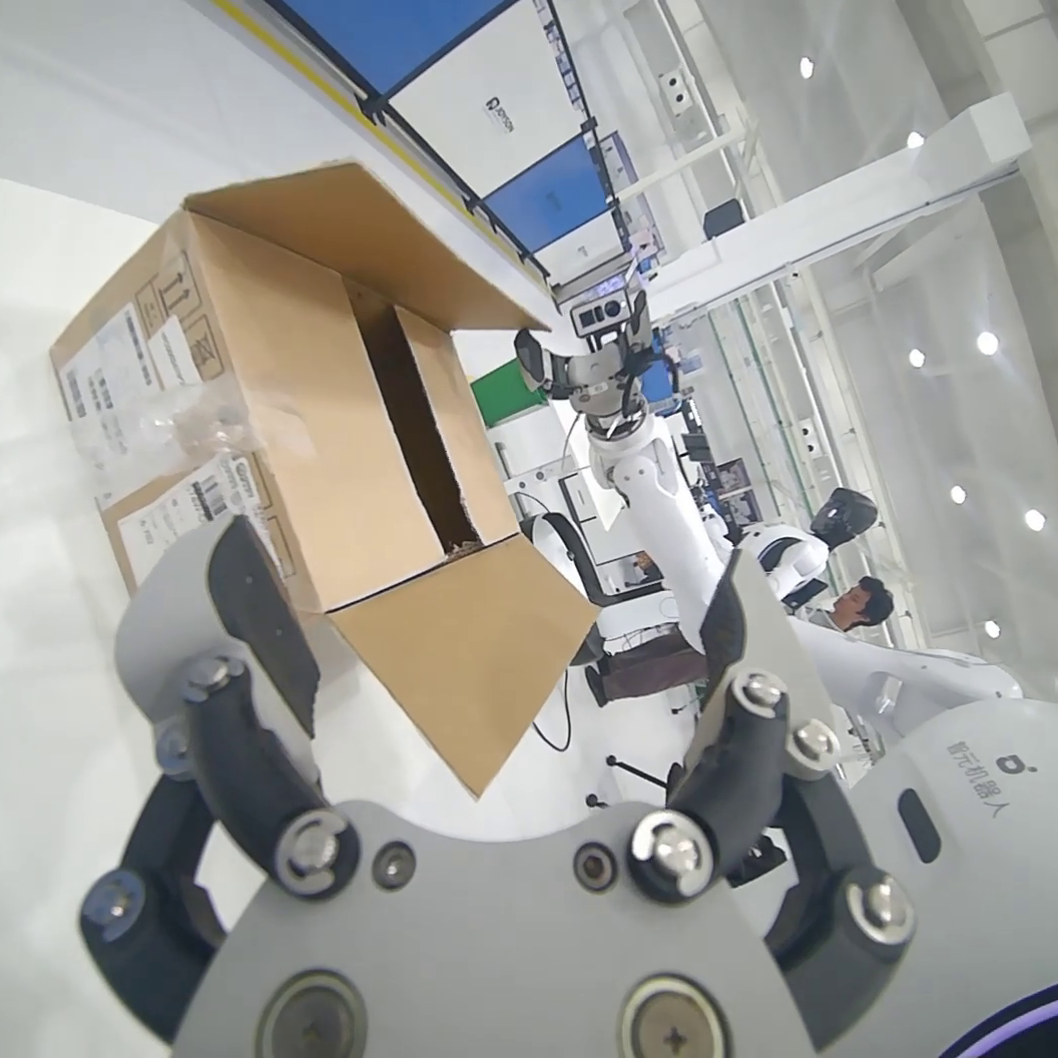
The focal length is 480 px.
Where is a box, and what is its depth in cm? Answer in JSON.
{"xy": [304, 303], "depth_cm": 30.6}
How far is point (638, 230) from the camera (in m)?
5.119
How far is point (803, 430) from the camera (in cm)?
551.6
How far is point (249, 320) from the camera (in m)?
0.262
